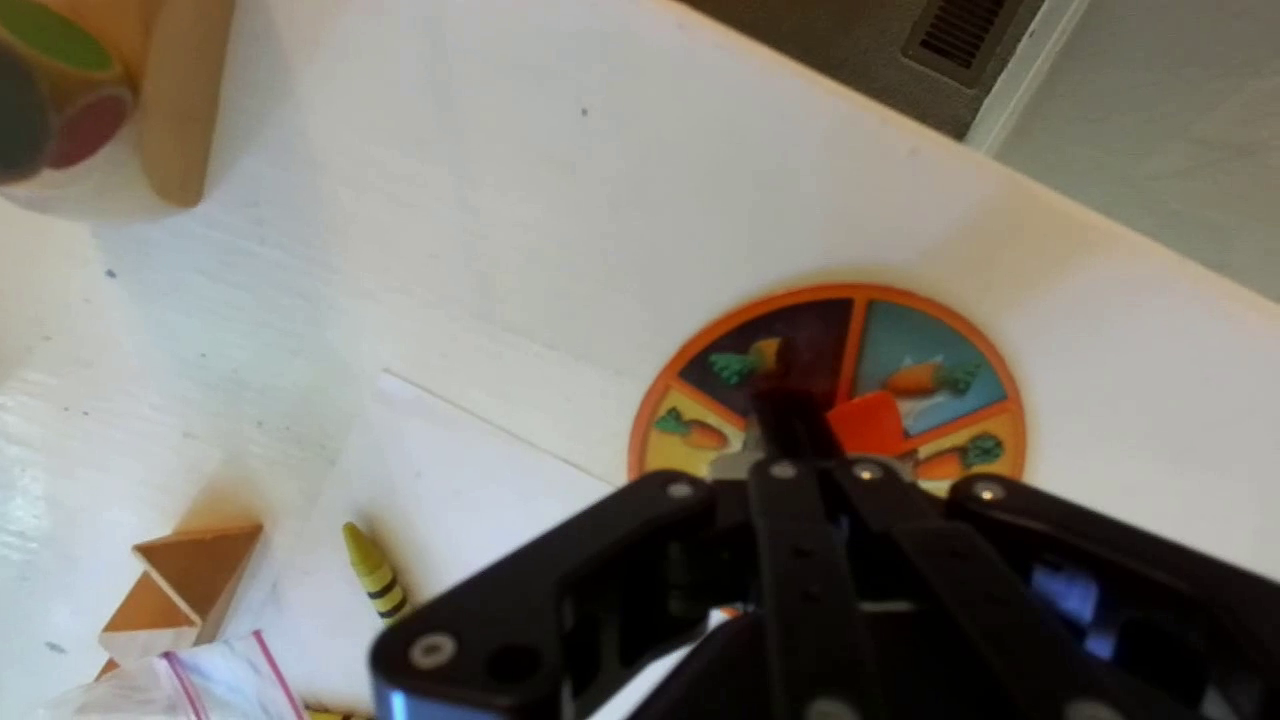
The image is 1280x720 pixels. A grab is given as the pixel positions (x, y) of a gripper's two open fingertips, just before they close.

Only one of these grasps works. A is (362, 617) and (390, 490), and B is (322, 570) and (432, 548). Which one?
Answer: B

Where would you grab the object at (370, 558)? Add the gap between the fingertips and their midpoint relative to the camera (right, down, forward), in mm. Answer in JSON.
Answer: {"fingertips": [[324, 571], [427, 545]], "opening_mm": 29, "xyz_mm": [-70, 51, 189]}

